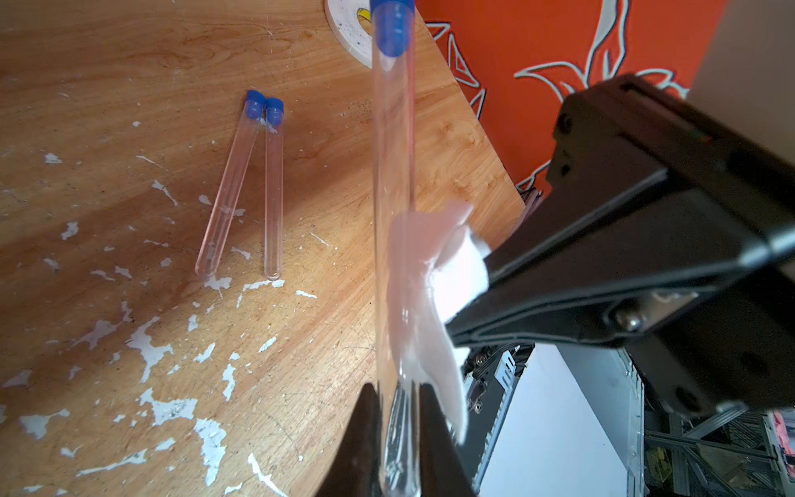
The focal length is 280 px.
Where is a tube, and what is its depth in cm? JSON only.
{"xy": [211, 251], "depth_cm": 21.3}
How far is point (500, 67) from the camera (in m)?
0.541
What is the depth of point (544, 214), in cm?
8.8
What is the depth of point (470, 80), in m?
0.583
